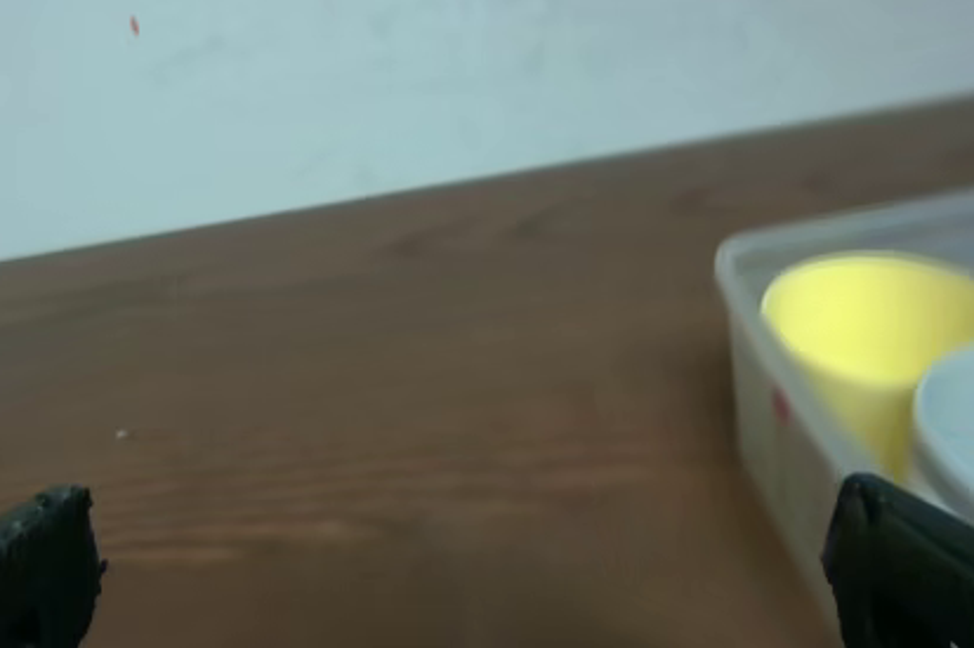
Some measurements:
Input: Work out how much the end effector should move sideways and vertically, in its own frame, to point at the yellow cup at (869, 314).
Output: right 15.8cm and down 7.5cm
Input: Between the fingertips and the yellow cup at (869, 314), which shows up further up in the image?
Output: the yellow cup at (869, 314)
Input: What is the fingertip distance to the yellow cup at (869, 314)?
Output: 24.7cm
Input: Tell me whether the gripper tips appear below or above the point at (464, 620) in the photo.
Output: above
